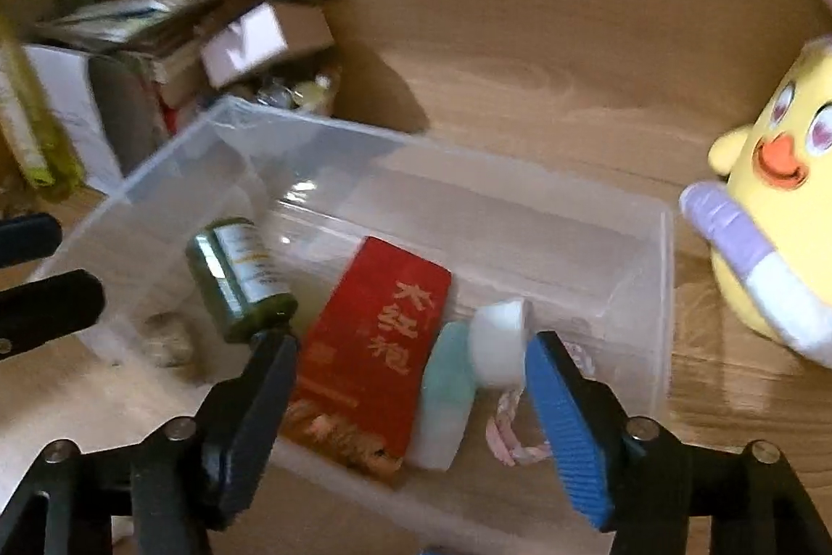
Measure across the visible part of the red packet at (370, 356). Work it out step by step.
Actual size ≈ 5.5 cm
Edges: (305, 339), (423, 370)
Apparent size = √((423 - 305)² + (370 - 339)²) = 122 px
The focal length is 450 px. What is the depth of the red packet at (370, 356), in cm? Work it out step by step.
Depth = focal length × actual size / apparent size = 450 × 5.5 / 122 = 20.3 cm
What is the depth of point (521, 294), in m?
0.245
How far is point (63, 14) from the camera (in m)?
0.302
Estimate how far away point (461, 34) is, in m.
0.298
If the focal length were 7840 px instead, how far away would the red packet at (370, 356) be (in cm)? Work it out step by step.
Depth = focal length × actual size / apparent size = 7840 × 5.5 / 122 = 353.4 cm
